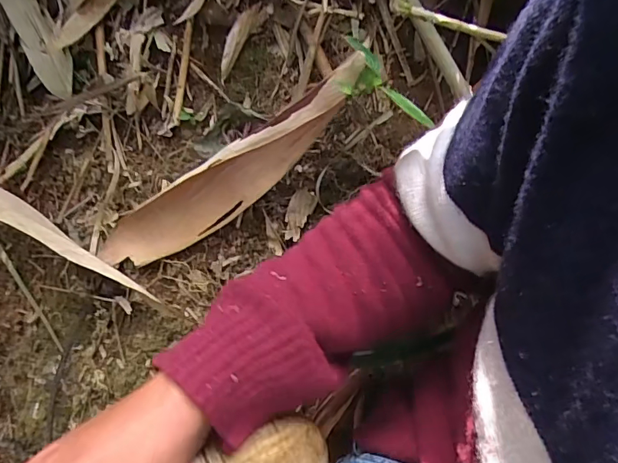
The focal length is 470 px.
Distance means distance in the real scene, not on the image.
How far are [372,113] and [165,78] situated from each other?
18.2 cm

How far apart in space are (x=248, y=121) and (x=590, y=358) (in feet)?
1.034

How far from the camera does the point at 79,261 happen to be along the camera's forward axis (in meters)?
0.373

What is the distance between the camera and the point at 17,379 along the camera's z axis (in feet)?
1.478

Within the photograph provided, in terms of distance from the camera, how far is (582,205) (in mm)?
170

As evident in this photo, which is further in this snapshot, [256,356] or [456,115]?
[456,115]

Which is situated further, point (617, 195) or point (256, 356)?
point (256, 356)

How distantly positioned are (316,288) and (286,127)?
5.15 inches

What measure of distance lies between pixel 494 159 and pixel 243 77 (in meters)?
0.254

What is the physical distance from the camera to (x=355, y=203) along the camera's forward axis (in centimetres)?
33.1

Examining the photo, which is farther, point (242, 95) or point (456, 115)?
point (242, 95)

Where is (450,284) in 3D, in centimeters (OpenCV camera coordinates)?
(9.4, 3.5, 31.1)

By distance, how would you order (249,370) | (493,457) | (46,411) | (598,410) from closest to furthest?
(598,410) < (493,457) < (249,370) < (46,411)

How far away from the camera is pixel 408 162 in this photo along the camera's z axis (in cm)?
31.2

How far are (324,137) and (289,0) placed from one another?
112 mm

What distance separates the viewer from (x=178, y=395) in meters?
0.245

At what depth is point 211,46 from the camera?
403 millimetres

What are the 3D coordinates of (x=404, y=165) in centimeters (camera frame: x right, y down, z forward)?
(6.3, -4.4, 31.3)

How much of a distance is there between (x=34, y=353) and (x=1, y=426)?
13.8 centimetres

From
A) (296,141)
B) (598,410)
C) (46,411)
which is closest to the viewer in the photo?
(598,410)

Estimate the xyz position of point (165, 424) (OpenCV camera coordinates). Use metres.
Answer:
(-0.073, 0.098, 0.239)

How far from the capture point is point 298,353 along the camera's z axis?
0.274m

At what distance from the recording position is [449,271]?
1.016ft
